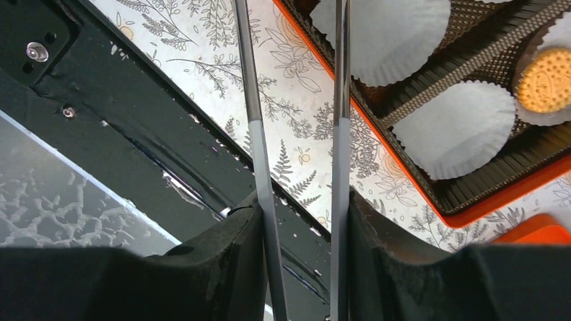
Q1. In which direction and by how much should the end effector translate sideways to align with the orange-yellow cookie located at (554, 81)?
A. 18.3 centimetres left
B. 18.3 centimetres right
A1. B

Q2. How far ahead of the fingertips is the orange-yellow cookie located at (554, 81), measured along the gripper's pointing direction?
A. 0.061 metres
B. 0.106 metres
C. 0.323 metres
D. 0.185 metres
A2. B

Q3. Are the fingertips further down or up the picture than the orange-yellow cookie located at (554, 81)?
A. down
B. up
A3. A

